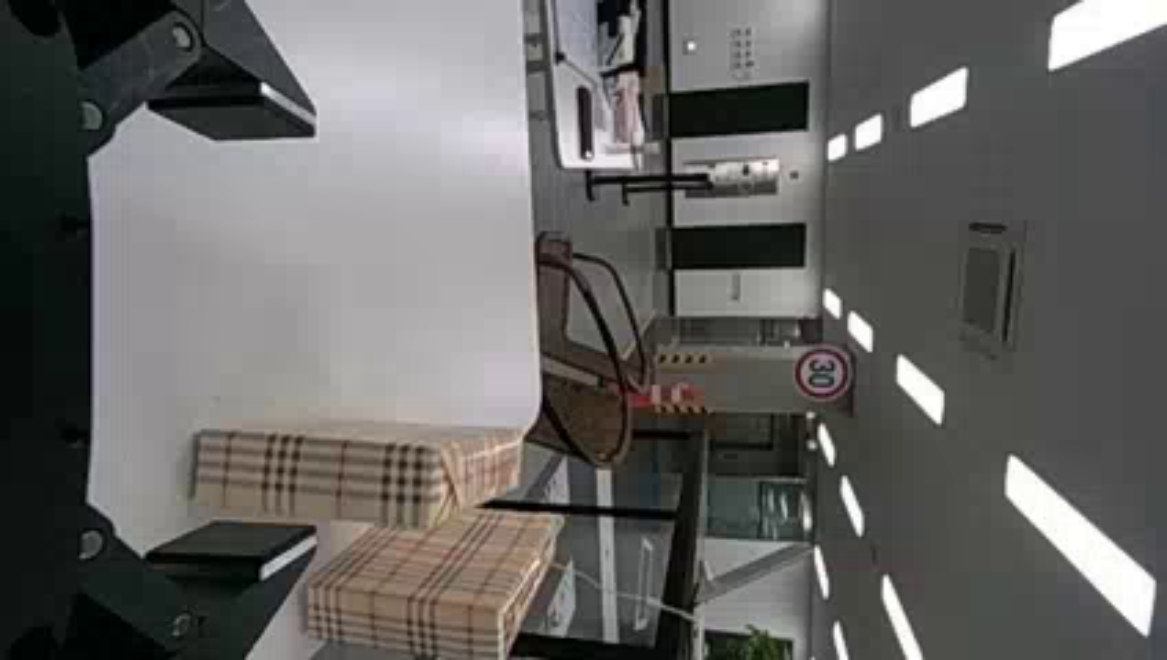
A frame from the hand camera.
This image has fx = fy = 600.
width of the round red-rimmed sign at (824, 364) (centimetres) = 42.2
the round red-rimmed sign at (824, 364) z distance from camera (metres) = 4.715
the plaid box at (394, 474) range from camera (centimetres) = 21.5
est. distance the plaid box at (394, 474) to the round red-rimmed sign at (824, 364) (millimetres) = 4890
